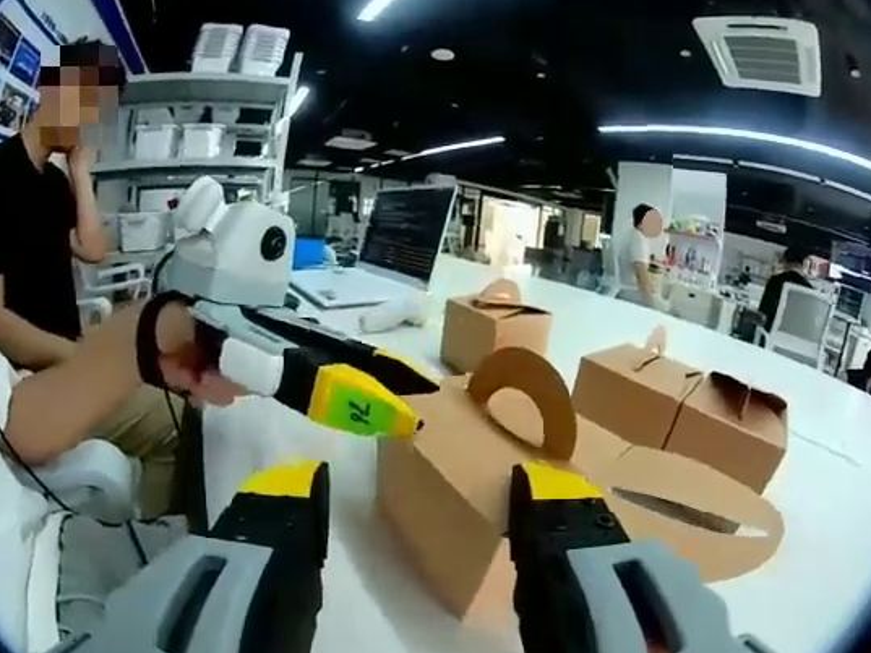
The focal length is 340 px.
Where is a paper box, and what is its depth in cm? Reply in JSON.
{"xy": [484, 321], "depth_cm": 36.3}
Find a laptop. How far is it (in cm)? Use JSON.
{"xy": [404, 235], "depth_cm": 83.4}
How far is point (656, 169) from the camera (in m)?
3.793
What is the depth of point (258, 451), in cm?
22.6
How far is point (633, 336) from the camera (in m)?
0.620
